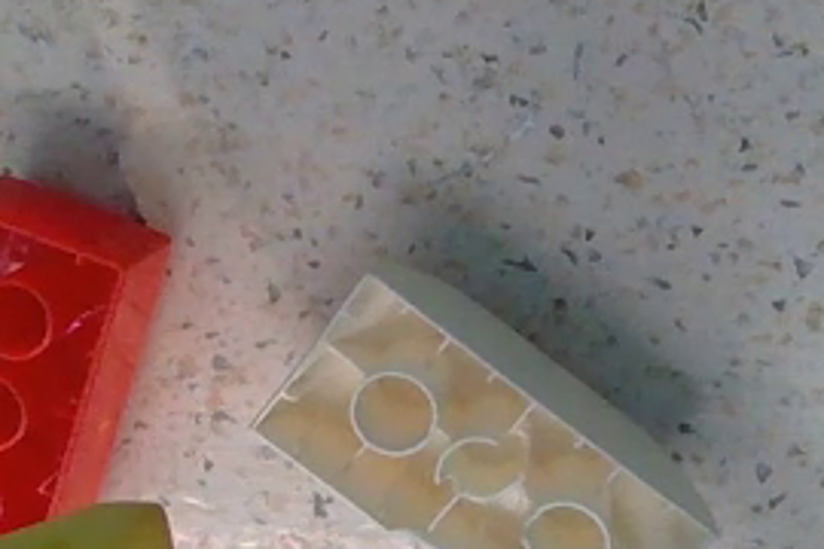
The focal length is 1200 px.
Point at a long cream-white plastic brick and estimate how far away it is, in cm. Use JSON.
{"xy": [419, 410], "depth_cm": 17.6}
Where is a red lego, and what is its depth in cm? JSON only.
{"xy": [38, 291], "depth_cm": 18.3}
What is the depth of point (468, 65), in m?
0.19
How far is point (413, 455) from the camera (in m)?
0.18
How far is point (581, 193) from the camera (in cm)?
19.2
